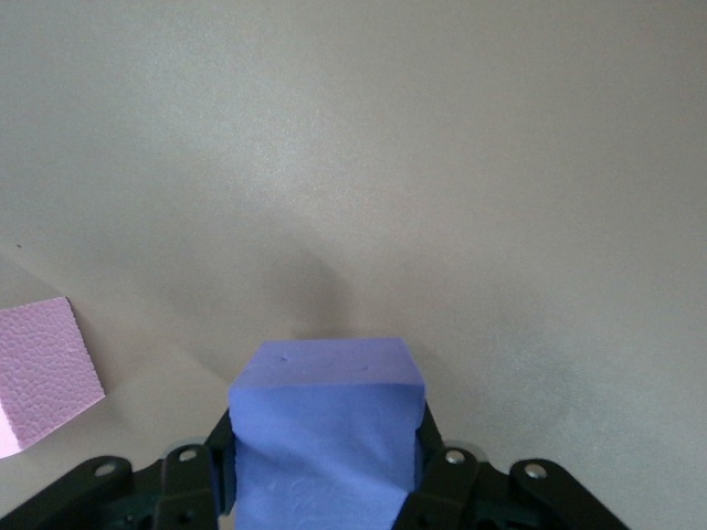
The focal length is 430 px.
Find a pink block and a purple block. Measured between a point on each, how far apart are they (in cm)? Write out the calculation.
Pink block: pixel (50, 383), depth ~ 20.3 cm
Purple block: pixel (327, 413), depth ~ 13.2 cm
Offset across the image ~ 13.8 cm
Depth offset = 20.3 - 13.2 = 7.1 cm
Total distance = sqrt(offset across the image**2 + depth offset**2) = sqrt(13.8**2 + 7.1**2) = 15.5 cm
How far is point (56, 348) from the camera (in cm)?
21.5
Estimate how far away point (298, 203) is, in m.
0.225
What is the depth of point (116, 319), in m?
0.232
